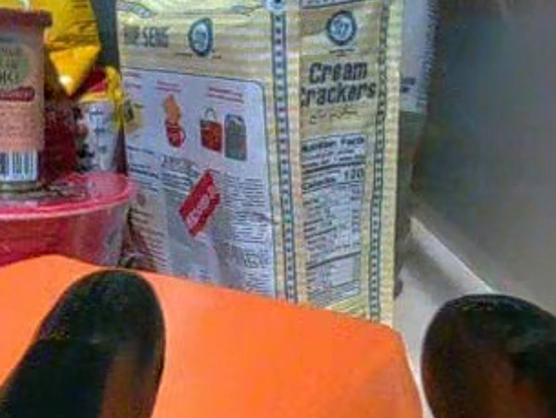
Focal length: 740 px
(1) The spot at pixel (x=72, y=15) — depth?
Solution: 41.7 centimetres
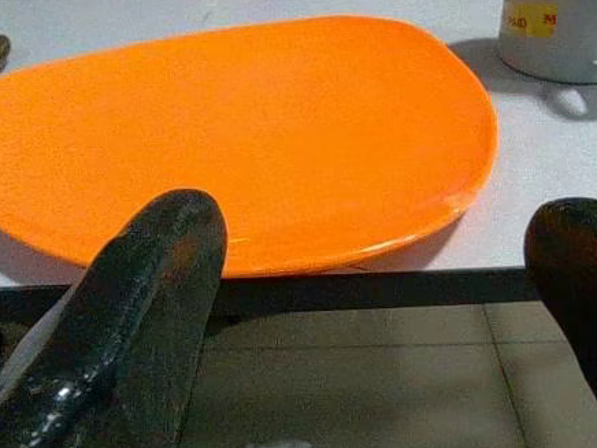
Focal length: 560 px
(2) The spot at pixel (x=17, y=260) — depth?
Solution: 19.5 centimetres
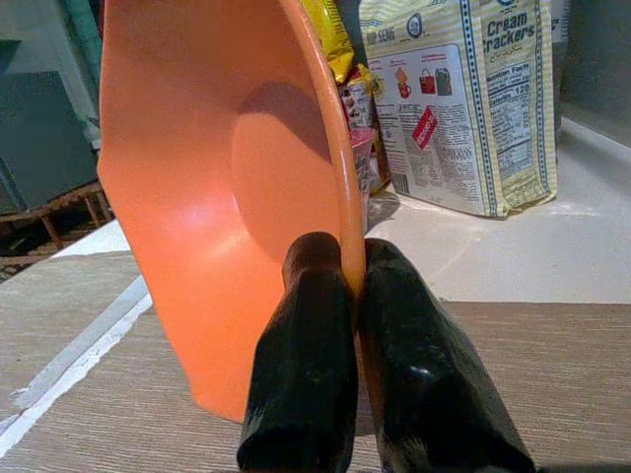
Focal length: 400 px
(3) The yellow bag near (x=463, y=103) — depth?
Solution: 29.0 centimetres
